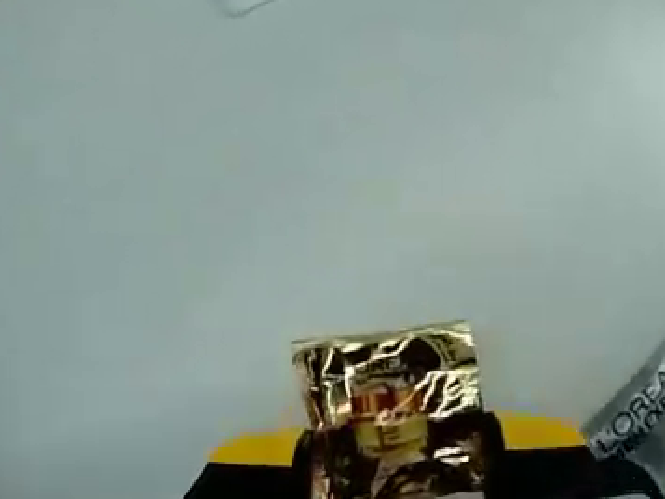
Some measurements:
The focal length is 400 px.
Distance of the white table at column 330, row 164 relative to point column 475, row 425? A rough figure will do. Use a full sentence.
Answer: Measured in 3D, the distance from point column 475, row 425 to the white table at column 330, row 164 is 14 cm.
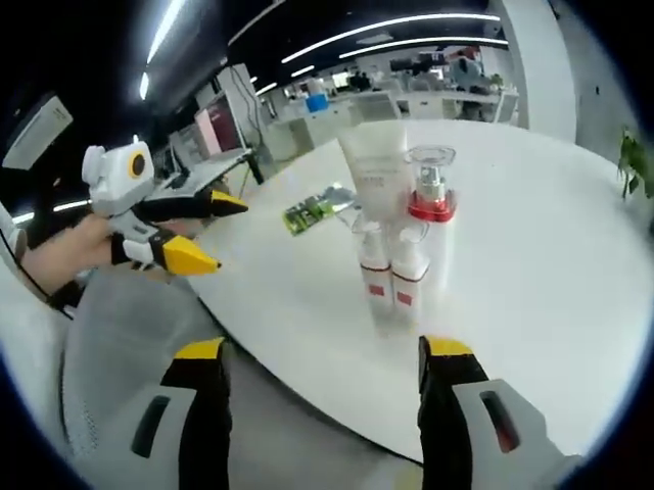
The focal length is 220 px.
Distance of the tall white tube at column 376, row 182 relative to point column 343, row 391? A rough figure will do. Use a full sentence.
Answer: Measured in 3D, the distance from point column 343, row 391 to the tall white tube at column 376, row 182 is 20 cm.
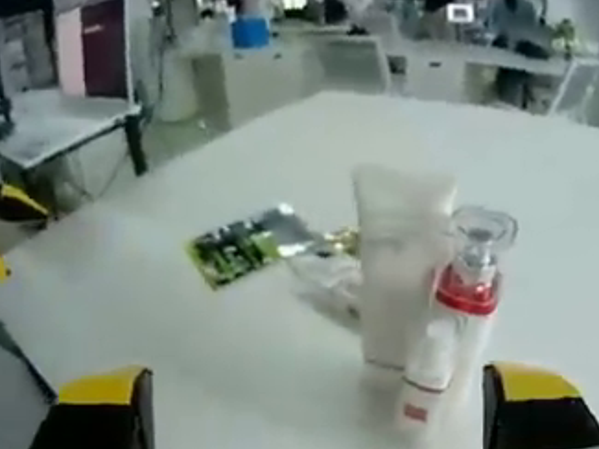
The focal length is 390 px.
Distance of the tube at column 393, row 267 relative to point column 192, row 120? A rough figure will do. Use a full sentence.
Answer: Measured in 3D, the distance from point column 192, row 120 to the tube at column 393, row 267 is 385 cm.
